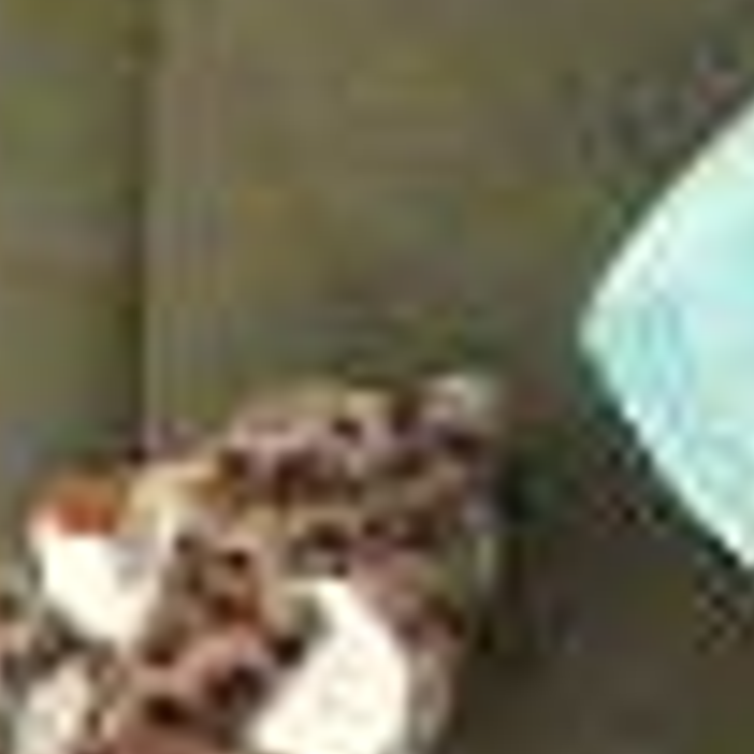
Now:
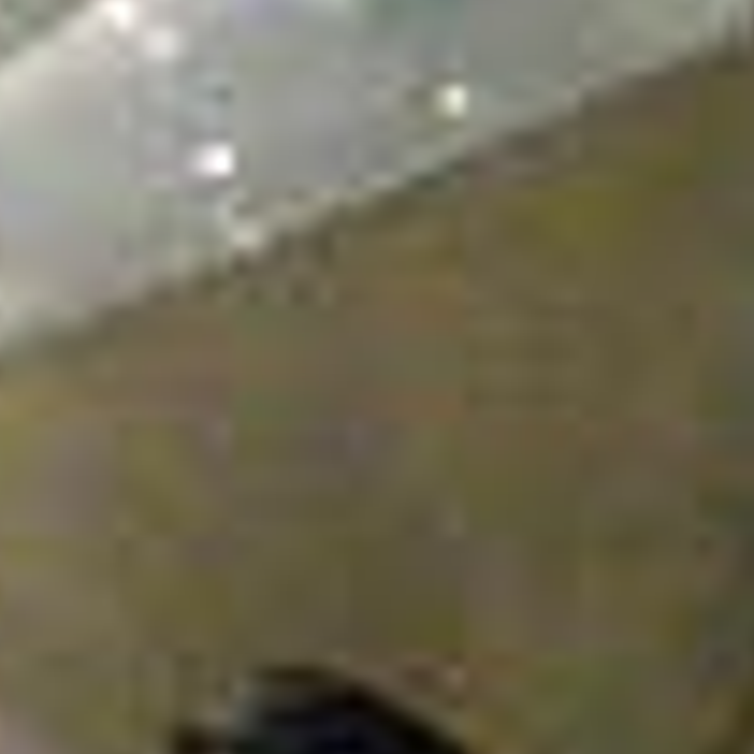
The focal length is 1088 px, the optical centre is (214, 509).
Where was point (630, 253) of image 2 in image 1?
out of view
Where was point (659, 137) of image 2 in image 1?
out of view
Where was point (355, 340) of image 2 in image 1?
out of view
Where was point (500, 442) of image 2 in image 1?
out of view
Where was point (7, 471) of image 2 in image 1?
out of view
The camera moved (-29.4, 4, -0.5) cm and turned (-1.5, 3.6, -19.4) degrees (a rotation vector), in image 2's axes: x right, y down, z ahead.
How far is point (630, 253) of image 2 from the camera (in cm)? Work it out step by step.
In image 1: out of view, so can't triangulate
Estimated depth ≈ 38.7 cm
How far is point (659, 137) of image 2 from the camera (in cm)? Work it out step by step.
In image 1: out of view, so can't triangulate
Estimated depth ≈ 38.4 cm
